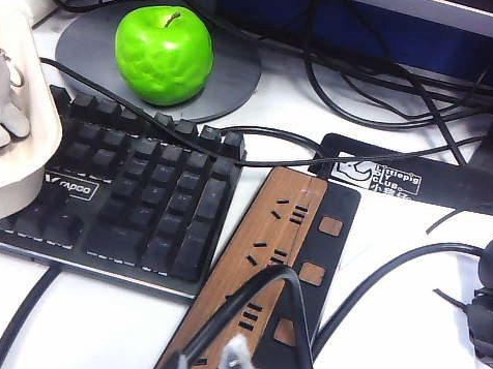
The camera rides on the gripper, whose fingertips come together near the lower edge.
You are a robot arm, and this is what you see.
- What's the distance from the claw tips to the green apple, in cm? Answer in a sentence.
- The separation between the fingertips and the green apple measures 30.1 centimeters.
